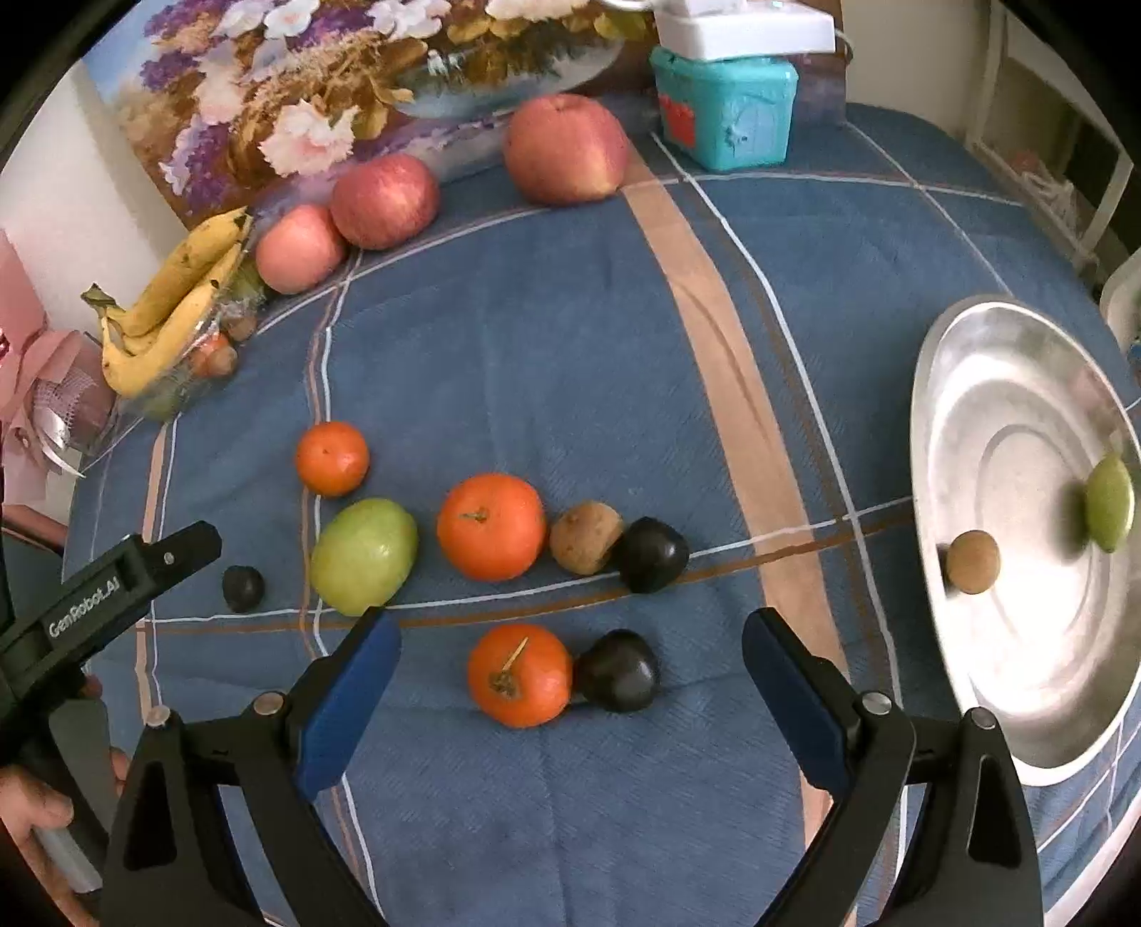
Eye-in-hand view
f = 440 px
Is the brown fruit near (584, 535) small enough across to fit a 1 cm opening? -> No.
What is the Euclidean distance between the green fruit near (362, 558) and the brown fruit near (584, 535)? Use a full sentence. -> The 3D distance between the green fruit near (362, 558) and the brown fruit near (584, 535) comes to 8.5 cm.
